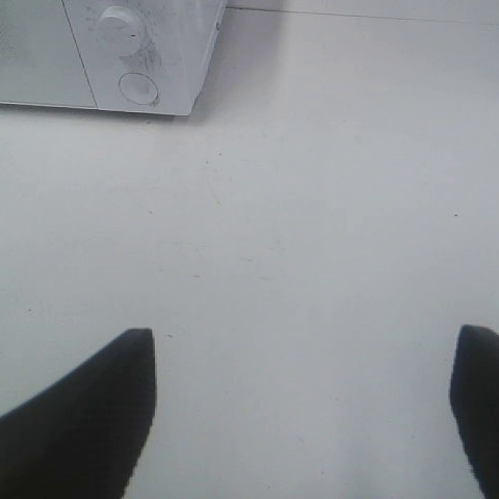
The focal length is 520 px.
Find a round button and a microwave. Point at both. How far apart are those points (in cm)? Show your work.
Round button: pixel (136, 87), depth ≈ 49.5 cm
Microwave: pixel (132, 56), depth ≈ 46.7 cm
Gap across the image ≈ 2.1 cm
Depth gap = 49.5 - 46.7 = 2.8 cm
Straight-line distance = √(gap across the image² + depth gap²) = √(2.1² + 2.8²) = 3.5 cm
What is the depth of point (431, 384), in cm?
37.1
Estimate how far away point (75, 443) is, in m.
0.080
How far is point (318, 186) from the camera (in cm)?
49.2
